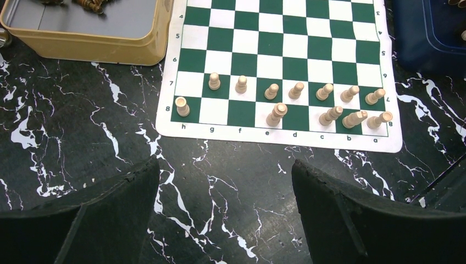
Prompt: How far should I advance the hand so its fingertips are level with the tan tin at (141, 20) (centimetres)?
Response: ~26.9 centimetres.

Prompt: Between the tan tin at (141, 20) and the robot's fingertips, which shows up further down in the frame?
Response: The robot's fingertips.

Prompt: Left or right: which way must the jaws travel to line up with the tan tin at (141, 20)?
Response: Left.

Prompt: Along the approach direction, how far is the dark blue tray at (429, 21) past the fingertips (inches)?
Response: ~9.0 inches.

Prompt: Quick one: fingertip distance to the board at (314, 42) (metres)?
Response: ~0.286 metres.

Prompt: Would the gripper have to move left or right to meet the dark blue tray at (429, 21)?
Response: Right.

